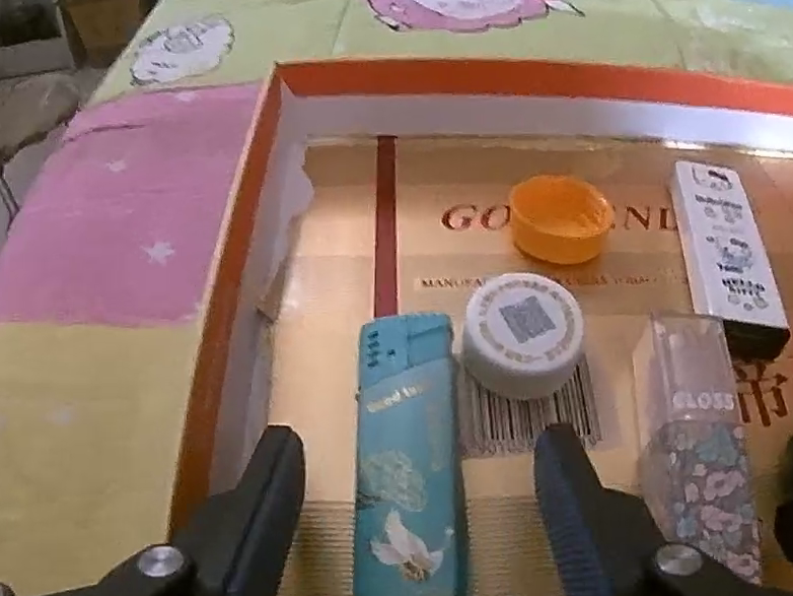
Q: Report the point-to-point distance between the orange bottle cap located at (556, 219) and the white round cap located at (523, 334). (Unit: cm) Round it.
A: roughly 5 centimeters
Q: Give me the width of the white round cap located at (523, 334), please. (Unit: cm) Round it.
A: roughly 3 centimeters
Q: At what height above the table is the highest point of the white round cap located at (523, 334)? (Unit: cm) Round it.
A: roughly 2 centimeters
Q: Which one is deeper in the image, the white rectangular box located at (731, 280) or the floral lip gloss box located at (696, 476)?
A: the white rectangular box
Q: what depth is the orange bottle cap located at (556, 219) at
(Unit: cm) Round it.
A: roughly 18 centimeters
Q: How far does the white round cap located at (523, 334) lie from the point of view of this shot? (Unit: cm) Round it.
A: roughly 14 centimeters
